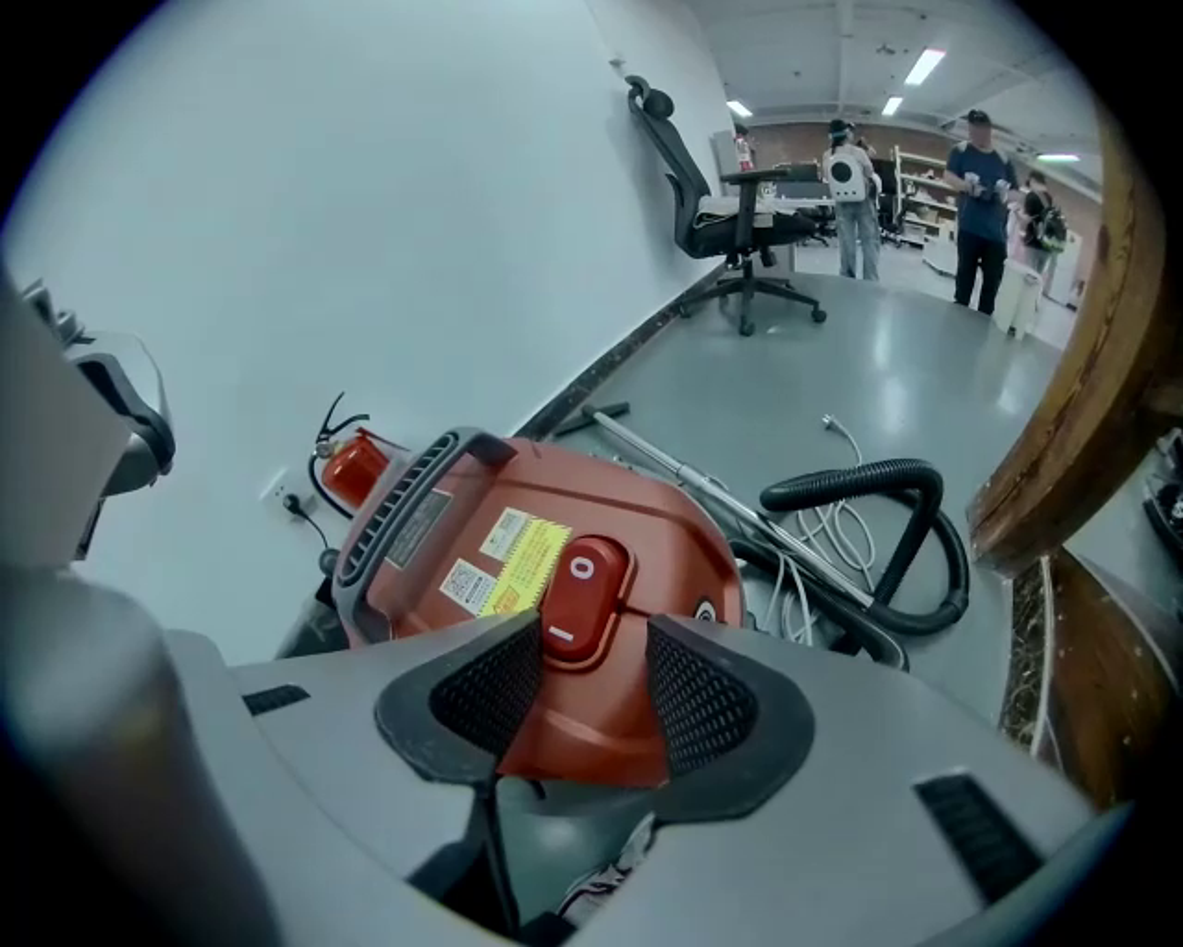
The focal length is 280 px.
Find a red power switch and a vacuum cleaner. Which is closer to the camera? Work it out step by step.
Red power switch: at (583, 600), depth ~ 12.3 cm
Vacuum cleaner: at (464, 528), depth ~ 15.1 cm
Comparison: 12.3 < 15.1
Closer to the camera: red power switch
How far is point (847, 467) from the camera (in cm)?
53.2
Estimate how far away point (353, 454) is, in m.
0.43
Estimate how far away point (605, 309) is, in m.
0.96
